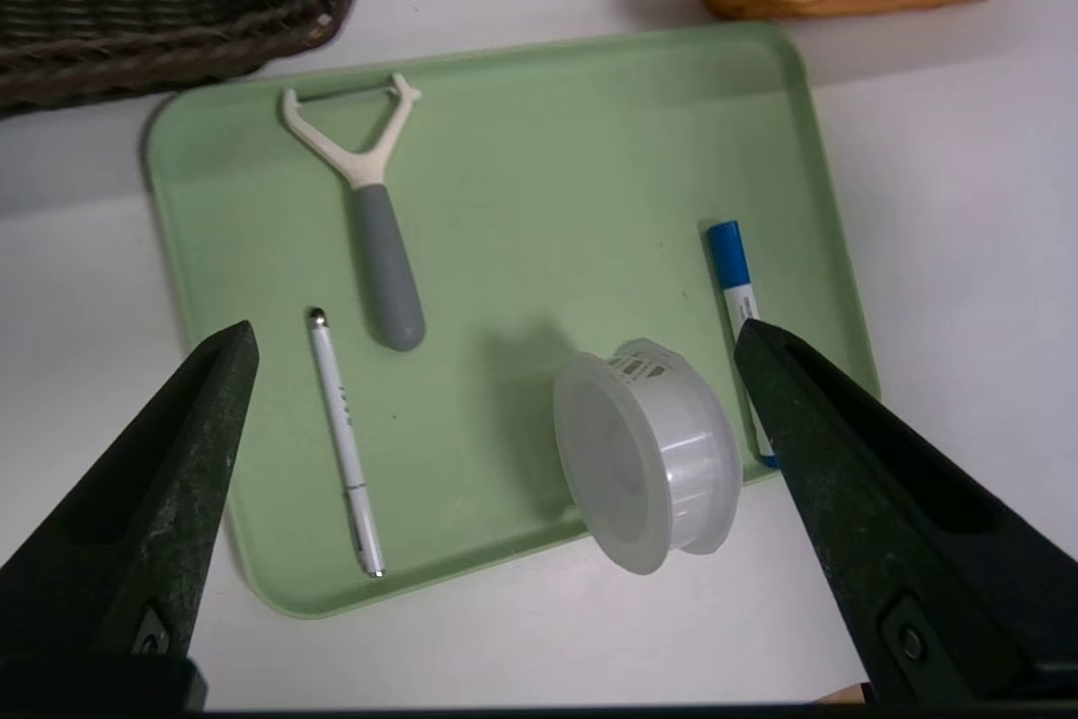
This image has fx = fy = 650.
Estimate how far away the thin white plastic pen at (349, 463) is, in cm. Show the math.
Physical size ~ 14.1 cm
Opposite edges: (315, 307), (374, 577)
Apparent size = sqrt((374 - 315)**2 + (577 - 307)**2) = 276 px
Distance from the camera = focal length * physical size / apparent size = 650 * 14.1 / 276 = 33.2 cm
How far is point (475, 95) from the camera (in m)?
0.36
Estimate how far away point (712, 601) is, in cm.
37.5
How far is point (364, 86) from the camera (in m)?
0.34
